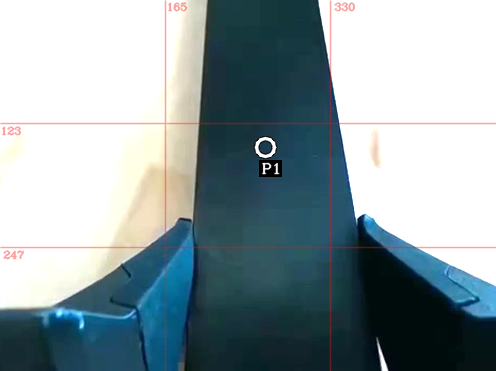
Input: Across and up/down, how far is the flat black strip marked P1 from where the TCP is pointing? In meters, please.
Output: I'd say 0.00m left and 0.03m up.
